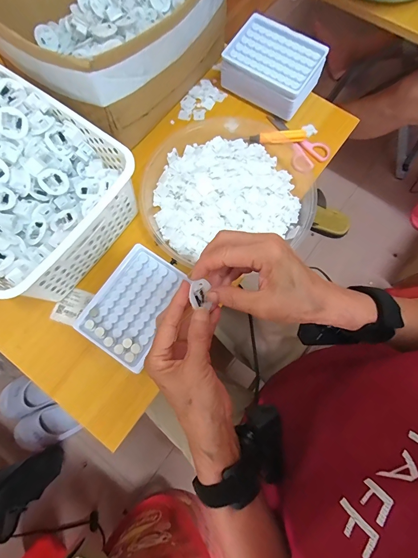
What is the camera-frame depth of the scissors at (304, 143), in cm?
48.0
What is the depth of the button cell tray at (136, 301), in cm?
37.9
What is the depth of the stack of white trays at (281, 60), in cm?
47.9
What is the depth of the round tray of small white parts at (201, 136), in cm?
45.0
